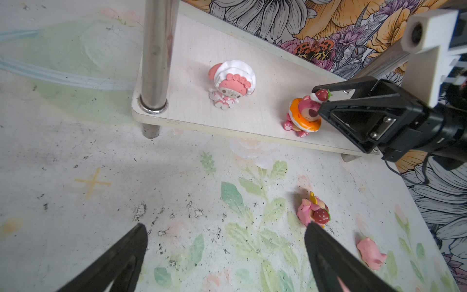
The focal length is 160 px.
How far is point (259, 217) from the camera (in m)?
0.253
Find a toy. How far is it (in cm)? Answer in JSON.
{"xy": [232, 75], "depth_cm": 17.9}
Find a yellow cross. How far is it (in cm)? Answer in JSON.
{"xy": [91, 183], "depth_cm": 18.3}
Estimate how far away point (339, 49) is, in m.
0.604
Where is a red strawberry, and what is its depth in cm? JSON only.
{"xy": [321, 217], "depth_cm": 24.9}
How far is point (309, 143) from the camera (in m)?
0.279
